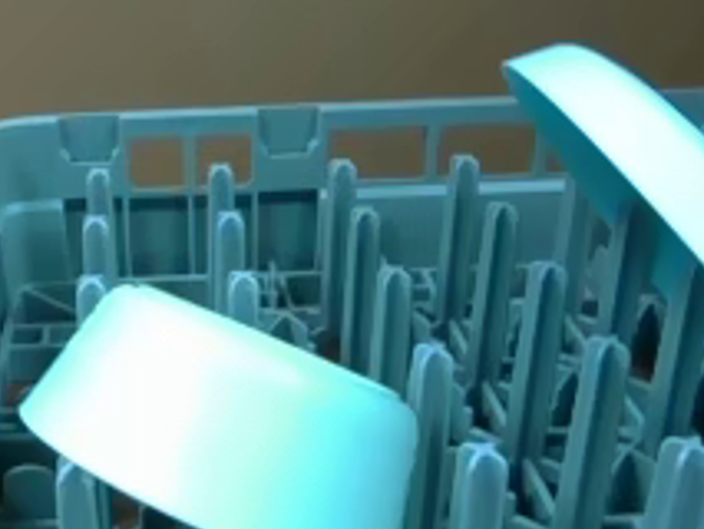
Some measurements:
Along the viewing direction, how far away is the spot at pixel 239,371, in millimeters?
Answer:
270
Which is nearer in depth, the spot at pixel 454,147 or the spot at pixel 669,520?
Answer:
spot at pixel 669,520
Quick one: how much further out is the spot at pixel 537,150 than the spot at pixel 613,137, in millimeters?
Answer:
250
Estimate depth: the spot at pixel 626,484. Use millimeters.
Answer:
385
